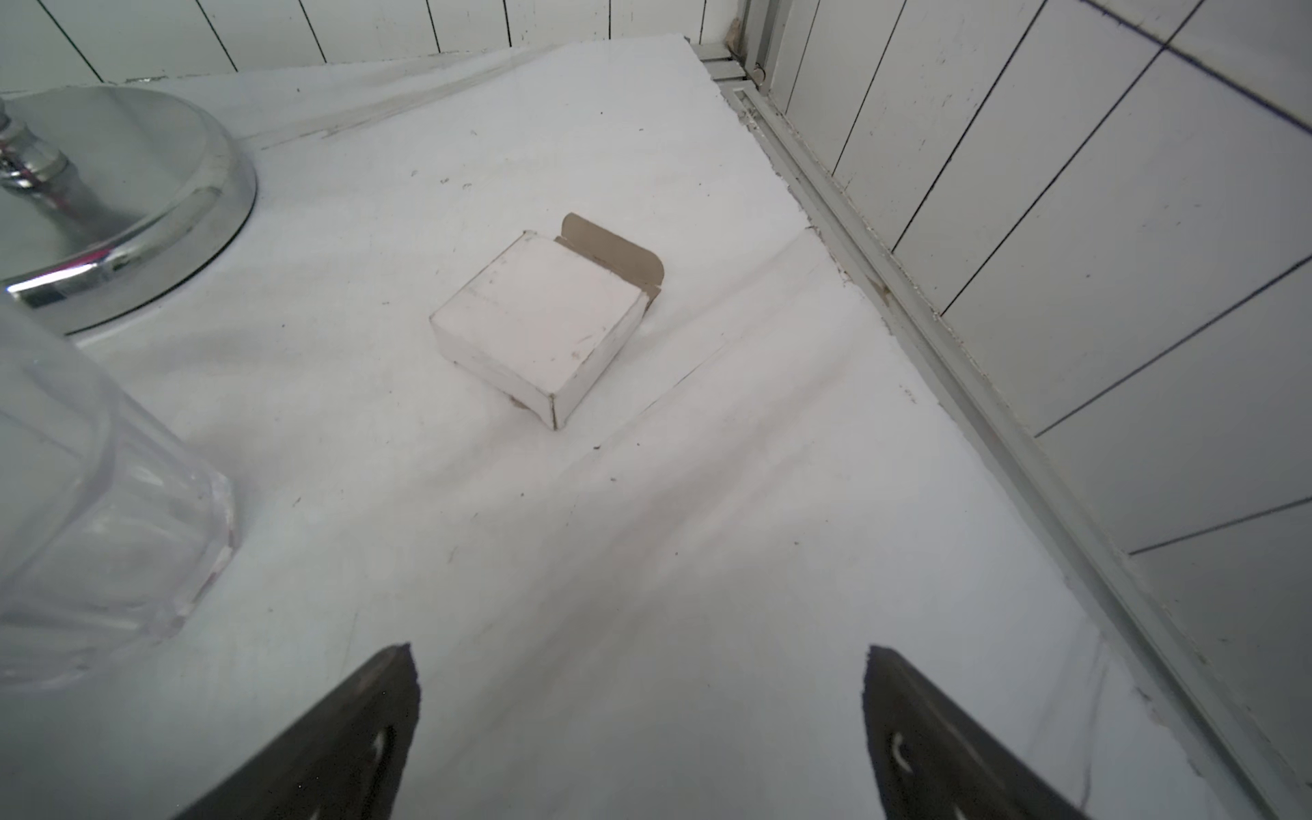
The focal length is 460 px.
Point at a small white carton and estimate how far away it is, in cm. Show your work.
Location: (544, 326)
Opposite edges: (492, 262), (615, 355)
Size in pixels = √((615 − 492)² + (355 − 262)²) = 154 px
Actual size ≈ 6.2 cm
Depth = focal length × actual size ÷ size in pixels = 460 × 6.2 ÷ 154 = 18.5 cm
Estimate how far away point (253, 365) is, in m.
0.182
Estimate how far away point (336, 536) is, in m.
0.149
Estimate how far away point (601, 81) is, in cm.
32.0
